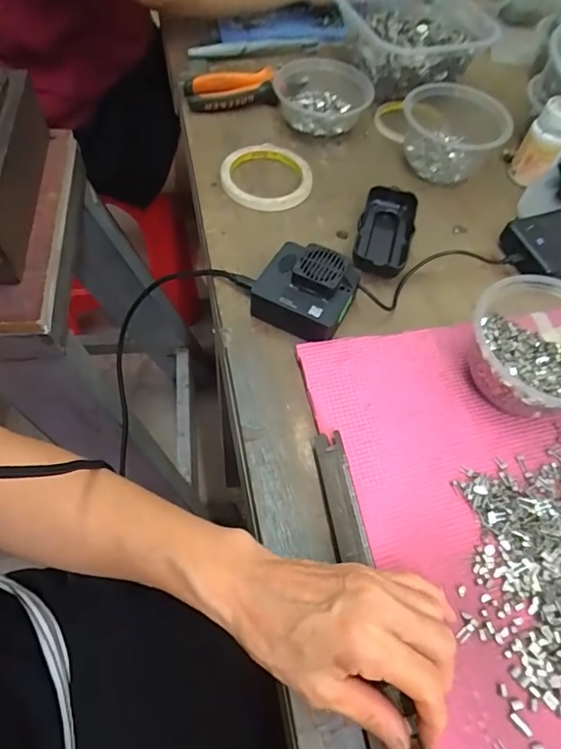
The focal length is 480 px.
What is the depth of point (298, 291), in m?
0.399
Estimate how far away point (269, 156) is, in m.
0.513
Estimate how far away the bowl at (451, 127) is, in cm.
53.6
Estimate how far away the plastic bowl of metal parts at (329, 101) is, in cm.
56.9
